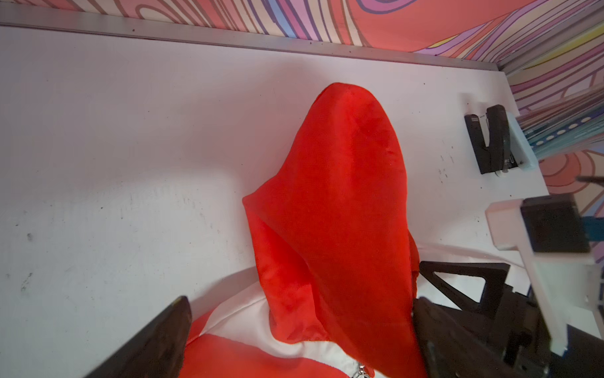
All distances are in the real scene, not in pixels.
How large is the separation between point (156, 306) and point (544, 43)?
0.790 m

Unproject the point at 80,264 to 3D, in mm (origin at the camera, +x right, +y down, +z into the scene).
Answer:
(-169, 54, 167)

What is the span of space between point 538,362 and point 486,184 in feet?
1.009

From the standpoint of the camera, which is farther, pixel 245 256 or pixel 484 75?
pixel 484 75

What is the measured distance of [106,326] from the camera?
0.166 metres

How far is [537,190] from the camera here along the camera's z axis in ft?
1.488

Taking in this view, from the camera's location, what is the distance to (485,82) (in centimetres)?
45.8

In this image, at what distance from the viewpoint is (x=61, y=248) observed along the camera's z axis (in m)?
0.164

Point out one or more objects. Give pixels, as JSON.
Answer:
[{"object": "hood", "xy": [337, 211]}]

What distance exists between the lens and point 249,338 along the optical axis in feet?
0.620

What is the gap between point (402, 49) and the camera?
1.305 ft

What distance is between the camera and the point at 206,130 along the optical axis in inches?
8.76

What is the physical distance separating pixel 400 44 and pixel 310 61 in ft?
0.653

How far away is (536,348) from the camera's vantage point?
0.518ft

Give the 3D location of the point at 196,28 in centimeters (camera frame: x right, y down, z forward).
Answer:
(-12.4, -17.7, 25.5)

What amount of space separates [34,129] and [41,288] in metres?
0.114

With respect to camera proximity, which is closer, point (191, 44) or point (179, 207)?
point (179, 207)
